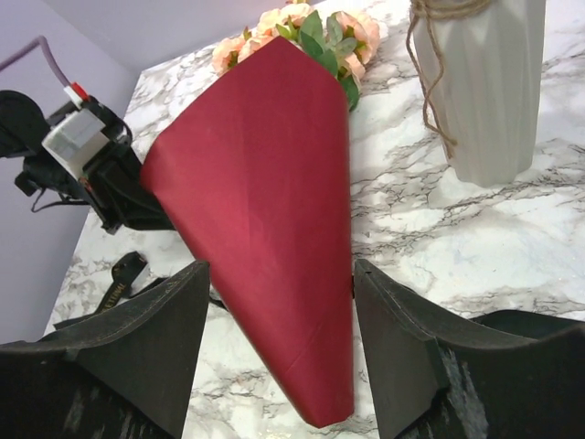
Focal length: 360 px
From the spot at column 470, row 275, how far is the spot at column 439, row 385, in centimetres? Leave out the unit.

31.9

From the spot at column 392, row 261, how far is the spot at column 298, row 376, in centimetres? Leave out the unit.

15.4

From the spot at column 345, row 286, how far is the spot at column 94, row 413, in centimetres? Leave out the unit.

33.8

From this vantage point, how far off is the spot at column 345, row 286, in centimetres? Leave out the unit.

39.0

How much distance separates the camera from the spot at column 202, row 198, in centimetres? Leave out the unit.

36.1

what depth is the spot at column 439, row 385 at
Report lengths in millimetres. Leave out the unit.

62

